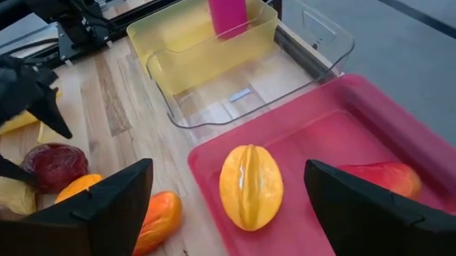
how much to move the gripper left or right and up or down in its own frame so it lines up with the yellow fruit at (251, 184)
Move the gripper 4.1 centimeters to the right and 10.8 centimeters down.
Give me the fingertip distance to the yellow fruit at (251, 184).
About 19.0 centimeters straight-line.
